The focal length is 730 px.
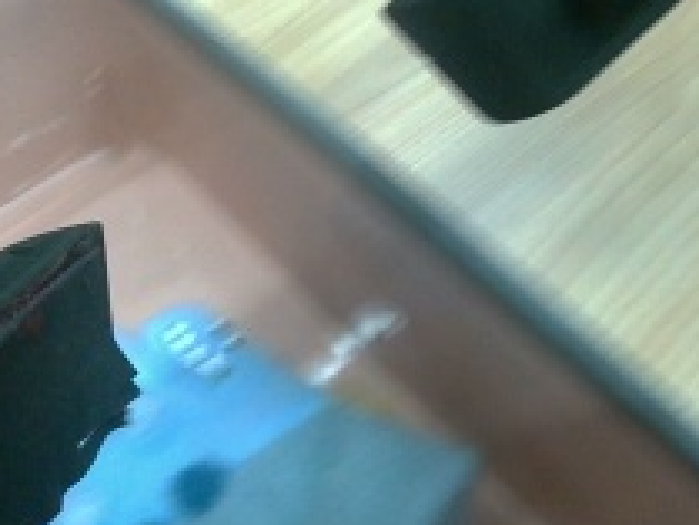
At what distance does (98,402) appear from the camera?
0.093m

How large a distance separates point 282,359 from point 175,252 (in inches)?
2.27

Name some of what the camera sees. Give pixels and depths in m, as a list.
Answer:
- glove [269, 496]: 0.183 m

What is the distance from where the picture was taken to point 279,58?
30.6 cm

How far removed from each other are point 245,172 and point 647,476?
5.37 inches

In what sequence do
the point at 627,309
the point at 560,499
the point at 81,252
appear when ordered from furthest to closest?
the point at 627,309 > the point at 560,499 > the point at 81,252

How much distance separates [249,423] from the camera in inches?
7.67

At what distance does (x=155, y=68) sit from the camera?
0.226 meters

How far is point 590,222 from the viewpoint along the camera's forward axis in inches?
10.02

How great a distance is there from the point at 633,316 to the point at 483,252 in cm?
10.9

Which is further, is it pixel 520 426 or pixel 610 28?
pixel 520 426

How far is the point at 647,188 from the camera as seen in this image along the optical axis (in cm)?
26.0

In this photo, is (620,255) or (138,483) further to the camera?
(620,255)

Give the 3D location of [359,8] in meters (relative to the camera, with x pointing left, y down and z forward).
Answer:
(-0.005, -0.113, 0.320)

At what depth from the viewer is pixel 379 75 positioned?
298 mm

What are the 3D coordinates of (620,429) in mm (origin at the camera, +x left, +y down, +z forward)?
(-51, 31, 137)

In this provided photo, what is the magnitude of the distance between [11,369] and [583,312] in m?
0.197

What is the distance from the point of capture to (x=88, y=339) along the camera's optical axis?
3.54 inches
